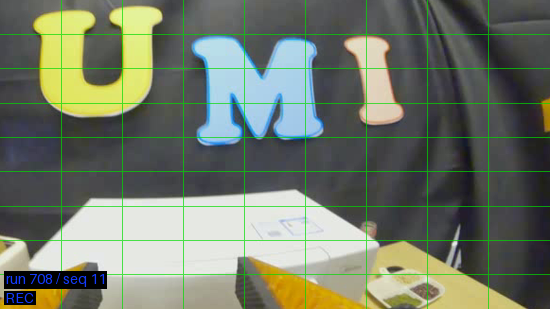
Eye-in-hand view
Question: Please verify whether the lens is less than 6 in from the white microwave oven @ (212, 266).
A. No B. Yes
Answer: A

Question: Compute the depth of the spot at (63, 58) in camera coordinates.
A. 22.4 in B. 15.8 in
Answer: A

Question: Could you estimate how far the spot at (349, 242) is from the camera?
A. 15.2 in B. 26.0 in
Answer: A

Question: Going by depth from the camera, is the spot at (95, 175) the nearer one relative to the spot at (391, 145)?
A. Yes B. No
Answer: A

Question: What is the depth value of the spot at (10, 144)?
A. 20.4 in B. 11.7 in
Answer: A

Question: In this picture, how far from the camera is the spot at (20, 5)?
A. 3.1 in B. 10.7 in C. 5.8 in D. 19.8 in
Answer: D

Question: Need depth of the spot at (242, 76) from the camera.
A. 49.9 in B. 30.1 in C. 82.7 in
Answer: B

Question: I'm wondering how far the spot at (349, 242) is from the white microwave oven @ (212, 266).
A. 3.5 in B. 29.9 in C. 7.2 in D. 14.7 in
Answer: C

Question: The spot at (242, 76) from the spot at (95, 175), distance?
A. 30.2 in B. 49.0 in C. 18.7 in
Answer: C

